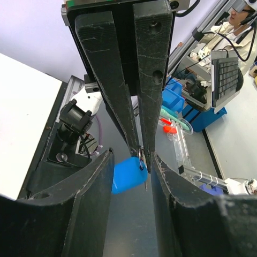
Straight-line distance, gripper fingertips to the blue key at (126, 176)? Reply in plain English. The Euclidean distance from the gripper fingertips to the blue key at (126, 176) is 19 mm.
